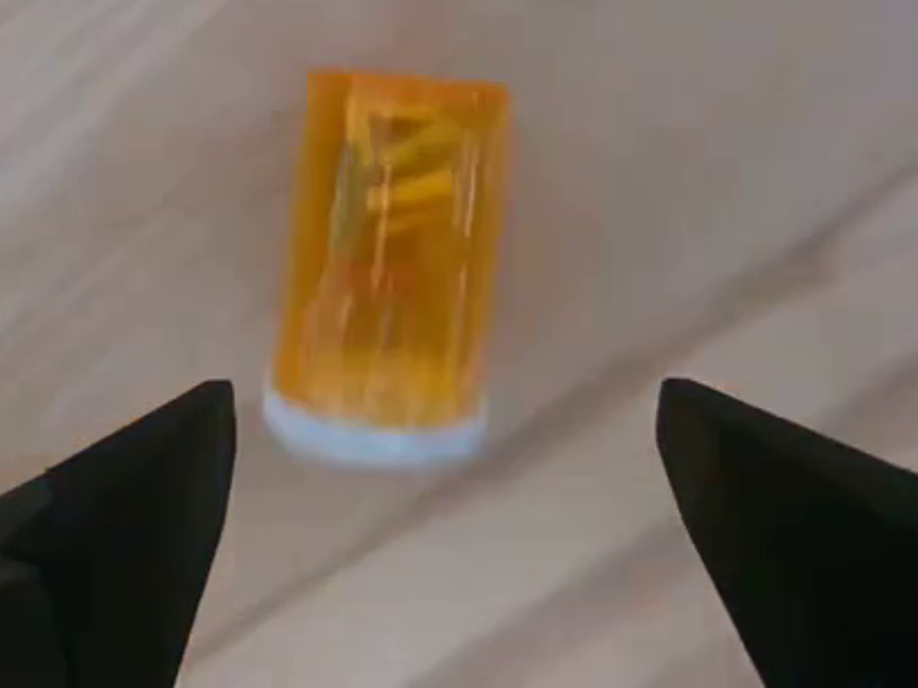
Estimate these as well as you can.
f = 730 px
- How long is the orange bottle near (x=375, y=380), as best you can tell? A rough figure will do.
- 7cm
